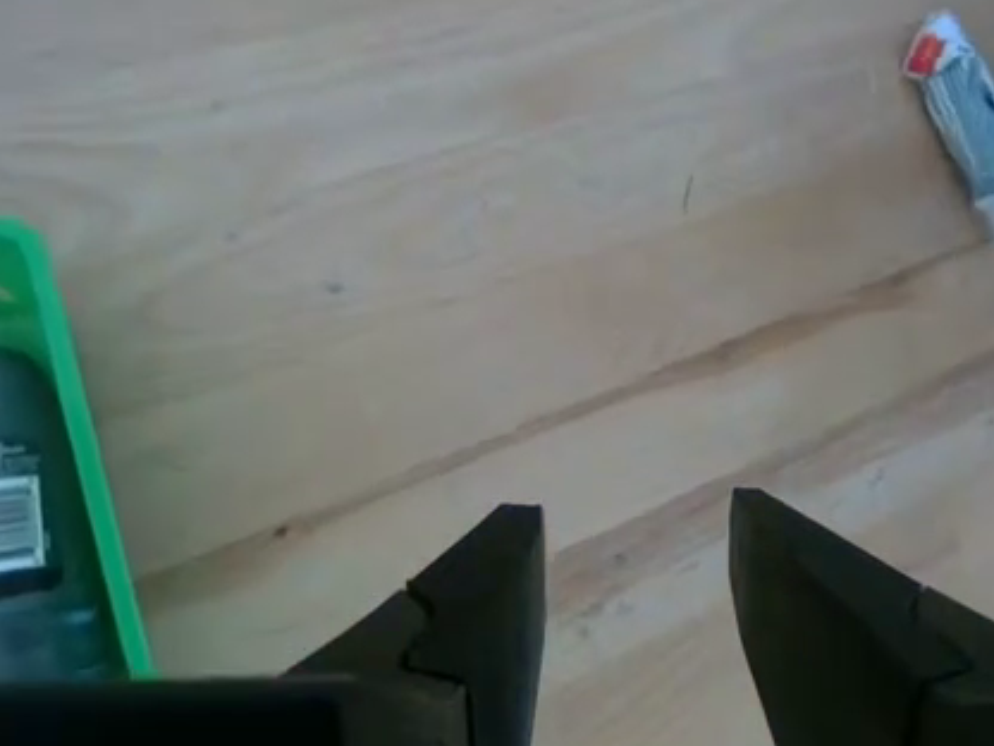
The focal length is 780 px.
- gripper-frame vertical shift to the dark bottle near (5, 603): down 55 millimeters
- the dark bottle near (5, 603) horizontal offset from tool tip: left 140 millimeters
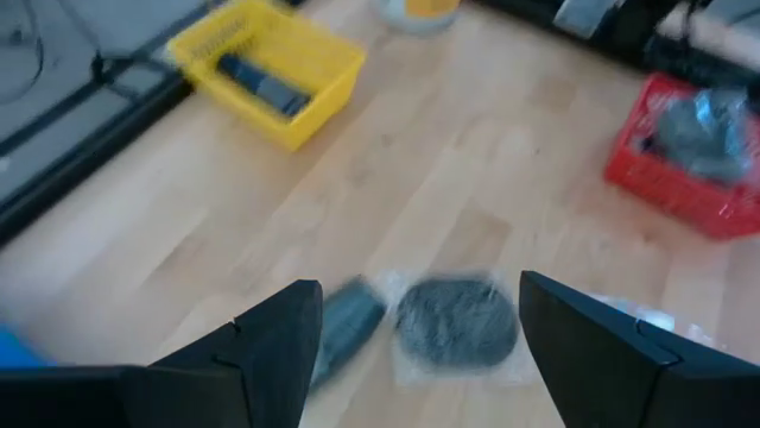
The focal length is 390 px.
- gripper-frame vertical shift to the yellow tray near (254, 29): up 106 millimeters
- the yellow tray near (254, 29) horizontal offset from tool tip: left 150 millimeters
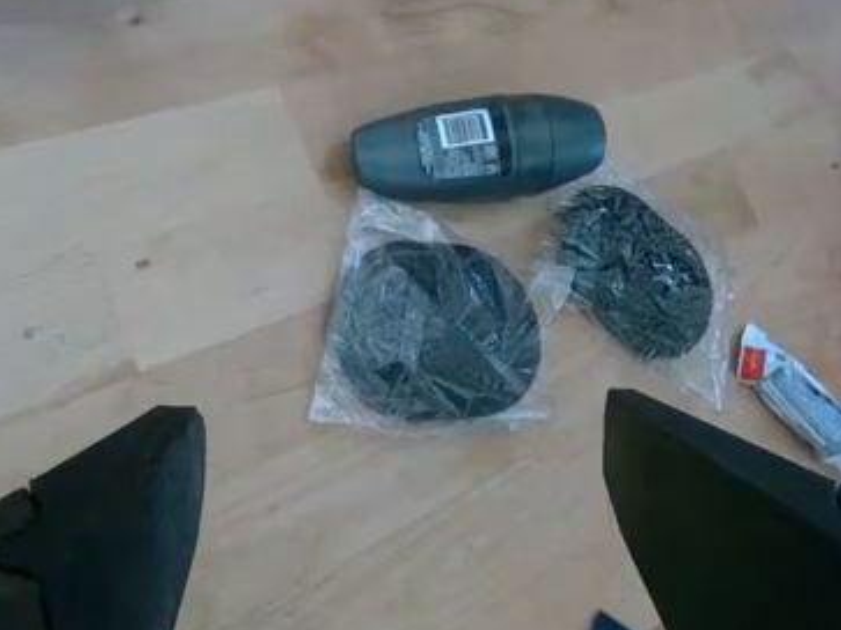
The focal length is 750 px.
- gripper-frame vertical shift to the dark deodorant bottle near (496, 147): up 3 millimeters
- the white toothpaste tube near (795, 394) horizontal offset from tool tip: right 226 millimeters
